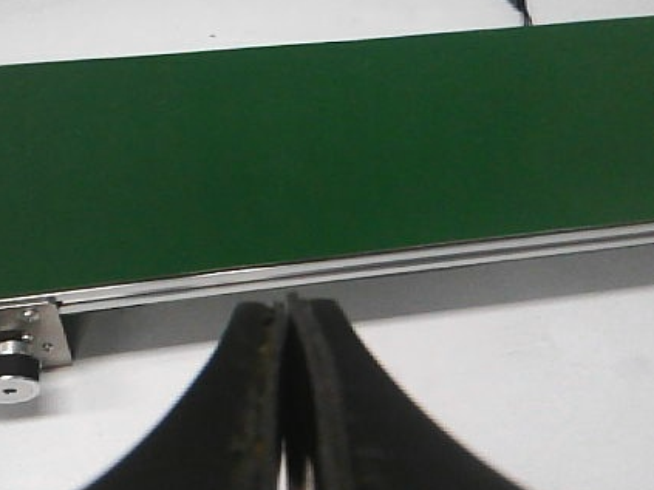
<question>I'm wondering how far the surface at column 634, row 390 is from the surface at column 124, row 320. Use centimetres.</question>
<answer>~27.5 cm.</answer>
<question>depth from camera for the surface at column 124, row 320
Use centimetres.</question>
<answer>~41.3 cm.</answer>
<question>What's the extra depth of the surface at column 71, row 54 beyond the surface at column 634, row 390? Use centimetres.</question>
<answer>~8.7 cm.</answer>
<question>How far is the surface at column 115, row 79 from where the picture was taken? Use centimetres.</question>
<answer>~41.3 cm.</answer>
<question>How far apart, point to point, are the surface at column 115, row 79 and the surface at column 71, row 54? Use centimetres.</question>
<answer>~12.1 cm.</answer>
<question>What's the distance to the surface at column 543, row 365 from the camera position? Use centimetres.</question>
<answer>~42.6 cm.</answer>
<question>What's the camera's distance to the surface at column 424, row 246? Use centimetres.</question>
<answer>~37.6 cm.</answer>
